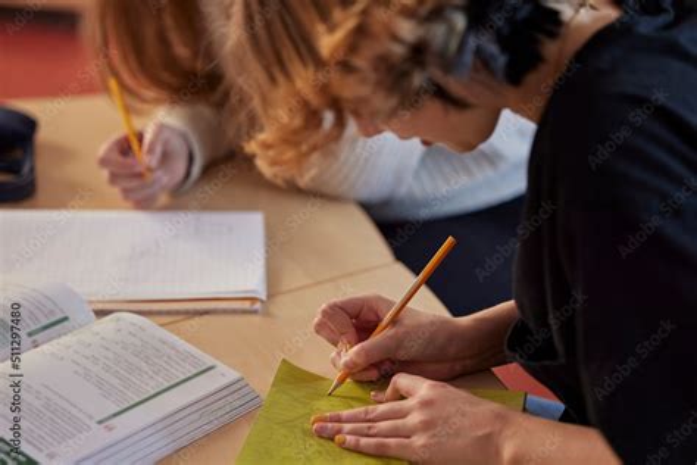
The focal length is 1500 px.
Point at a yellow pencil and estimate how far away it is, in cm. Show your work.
Position in the image: (403, 302)
Endpoints: (327, 395), (453, 237)
Apparent size = sqrt((453 - 327)^2 + (395 - 237)^2) = 202 px
Actual size: about 16.0 cm
Depth = focal length * actual size / apparent size = 1500 * 16.0 / 202 = 118.8 cm
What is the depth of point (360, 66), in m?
1.08
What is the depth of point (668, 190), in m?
0.99
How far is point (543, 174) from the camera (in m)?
1.06
